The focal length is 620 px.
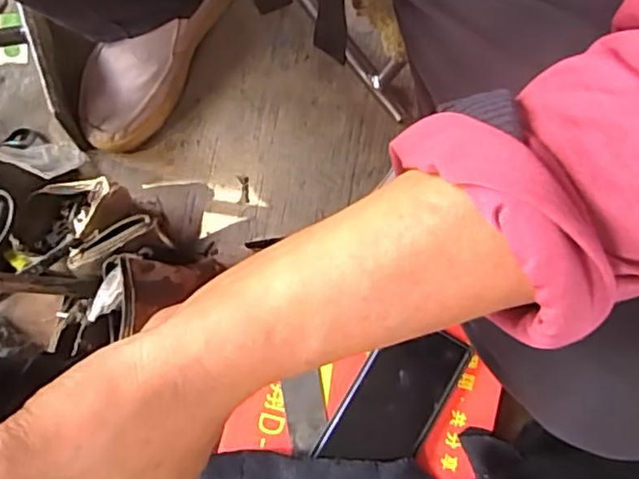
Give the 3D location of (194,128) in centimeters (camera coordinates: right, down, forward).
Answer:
(-13.7, -12.5, 69.5)

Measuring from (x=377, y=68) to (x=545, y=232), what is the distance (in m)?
0.53

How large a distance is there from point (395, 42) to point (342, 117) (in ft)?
0.77

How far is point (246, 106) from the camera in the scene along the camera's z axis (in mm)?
692

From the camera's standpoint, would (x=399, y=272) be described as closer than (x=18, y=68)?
Yes

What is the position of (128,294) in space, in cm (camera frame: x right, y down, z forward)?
(-16.7, 4.7, 56.2)

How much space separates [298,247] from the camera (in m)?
0.22

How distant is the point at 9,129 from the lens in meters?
0.71

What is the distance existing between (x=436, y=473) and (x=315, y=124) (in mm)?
378

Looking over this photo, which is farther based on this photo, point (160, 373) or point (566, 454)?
point (566, 454)

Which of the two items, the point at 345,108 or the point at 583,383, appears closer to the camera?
the point at 583,383

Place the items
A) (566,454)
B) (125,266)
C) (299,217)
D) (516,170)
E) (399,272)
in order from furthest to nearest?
(299,217) → (125,266) → (566,454) → (399,272) → (516,170)

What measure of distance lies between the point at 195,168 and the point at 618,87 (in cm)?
55.3

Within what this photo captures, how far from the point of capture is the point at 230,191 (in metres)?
0.68

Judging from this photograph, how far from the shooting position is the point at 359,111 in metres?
0.68

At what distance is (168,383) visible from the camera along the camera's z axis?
214mm

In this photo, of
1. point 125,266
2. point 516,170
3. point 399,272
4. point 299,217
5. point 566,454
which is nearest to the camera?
point 516,170

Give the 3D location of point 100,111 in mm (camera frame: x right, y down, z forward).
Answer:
(-227, -136, 660)

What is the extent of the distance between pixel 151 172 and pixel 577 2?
517mm

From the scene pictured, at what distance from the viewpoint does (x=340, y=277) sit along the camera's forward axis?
0.21 metres

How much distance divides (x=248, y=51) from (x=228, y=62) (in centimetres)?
2.6

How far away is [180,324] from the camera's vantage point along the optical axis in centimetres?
22.1

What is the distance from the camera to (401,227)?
208mm
